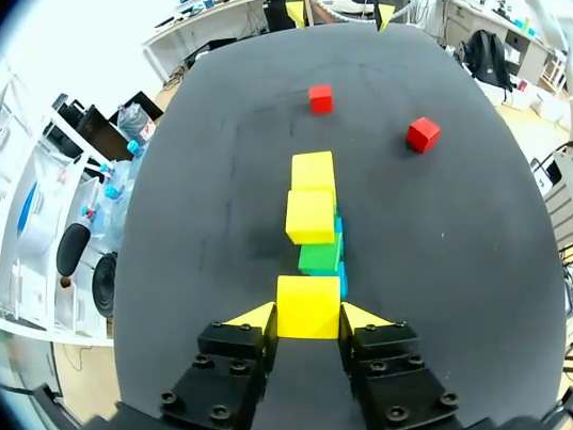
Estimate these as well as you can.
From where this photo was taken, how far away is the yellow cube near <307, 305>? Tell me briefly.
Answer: The yellow cube near <307, 305> is at a depth of 10.0 cm.
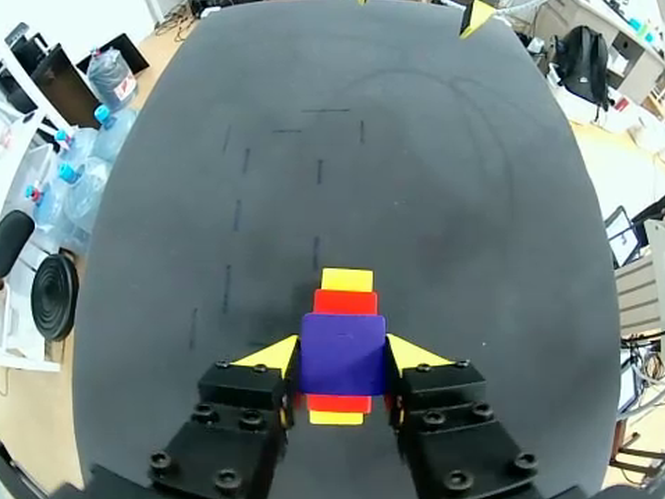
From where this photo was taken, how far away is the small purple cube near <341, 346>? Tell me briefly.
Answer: The small purple cube near <341, 346> is at a depth of 10.1 cm.
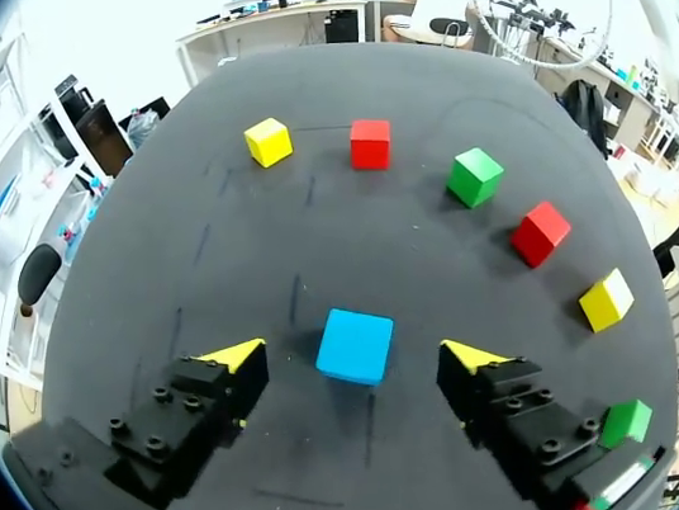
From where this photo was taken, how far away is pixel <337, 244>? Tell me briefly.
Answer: Pixel <337, 244> is at a depth of 18.0 cm.
